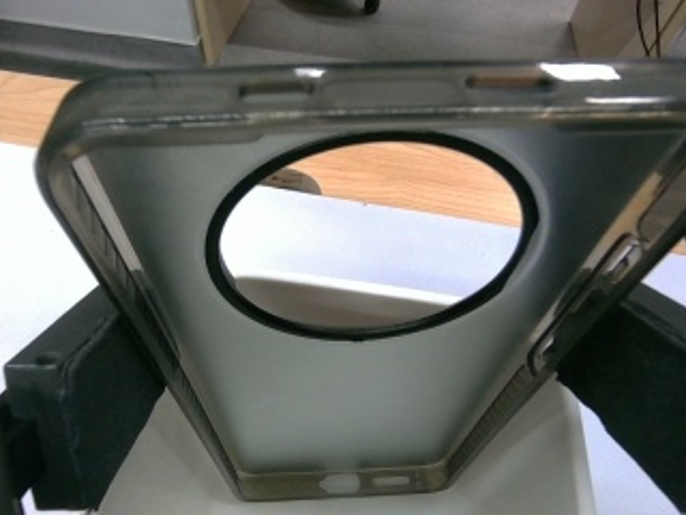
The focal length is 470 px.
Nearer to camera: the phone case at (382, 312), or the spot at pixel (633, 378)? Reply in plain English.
Of the phone case at (382, 312) and the spot at pixel (633, 378), the shallower in depth is the spot at pixel (633, 378).
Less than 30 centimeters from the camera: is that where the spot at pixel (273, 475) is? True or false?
True
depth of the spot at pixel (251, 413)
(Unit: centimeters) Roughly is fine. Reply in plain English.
The range from the camera to the spot at pixel (251, 413) is 10 centimeters.
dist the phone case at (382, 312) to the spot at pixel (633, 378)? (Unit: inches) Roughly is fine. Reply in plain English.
The phone case at (382, 312) and the spot at pixel (633, 378) sit about 2 inches from each other.
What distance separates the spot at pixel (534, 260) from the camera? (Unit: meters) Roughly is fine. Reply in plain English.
The spot at pixel (534, 260) appears at a camera distance of 0.07 meters.
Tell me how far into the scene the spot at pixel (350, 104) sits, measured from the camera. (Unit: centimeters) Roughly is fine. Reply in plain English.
Seen from the camera, the spot at pixel (350, 104) lies at a depth of 5 centimeters.
